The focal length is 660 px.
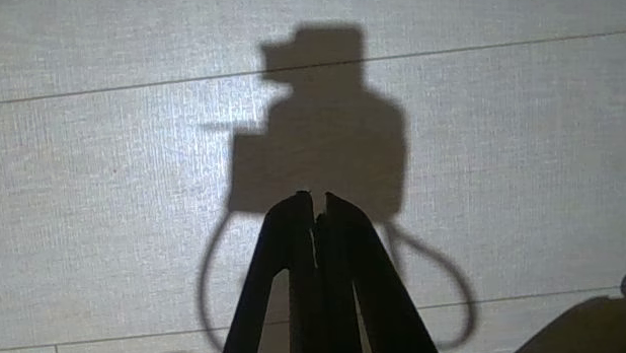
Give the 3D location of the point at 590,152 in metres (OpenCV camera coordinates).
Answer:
(0.211, -0.017, 0.530)

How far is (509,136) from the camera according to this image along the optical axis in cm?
52.4

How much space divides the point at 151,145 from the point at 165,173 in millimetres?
24

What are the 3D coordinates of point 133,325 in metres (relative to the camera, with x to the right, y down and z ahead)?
(-0.146, 0.120, 0.515)

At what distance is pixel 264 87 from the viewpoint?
0.507 metres

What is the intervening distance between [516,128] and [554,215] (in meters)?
0.076

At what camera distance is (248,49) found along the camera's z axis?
505 mm

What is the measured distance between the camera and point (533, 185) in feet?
1.736

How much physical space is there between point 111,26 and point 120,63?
0.089 feet

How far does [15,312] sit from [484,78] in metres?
0.411

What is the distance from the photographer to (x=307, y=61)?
0.509 meters

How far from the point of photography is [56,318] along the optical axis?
51.1 cm

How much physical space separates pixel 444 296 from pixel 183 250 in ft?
0.692

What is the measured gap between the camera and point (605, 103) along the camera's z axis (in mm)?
527

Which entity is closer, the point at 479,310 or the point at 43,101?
the point at 43,101

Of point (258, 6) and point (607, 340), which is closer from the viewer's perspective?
point (258, 6)

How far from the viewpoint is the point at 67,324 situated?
0.512 meters

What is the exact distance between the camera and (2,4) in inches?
19.26

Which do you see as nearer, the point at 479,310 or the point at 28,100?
the point at 28,100

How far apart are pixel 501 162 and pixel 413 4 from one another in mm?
137

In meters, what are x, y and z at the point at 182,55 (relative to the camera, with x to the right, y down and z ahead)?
(-0.099, -0.090, 0.501)
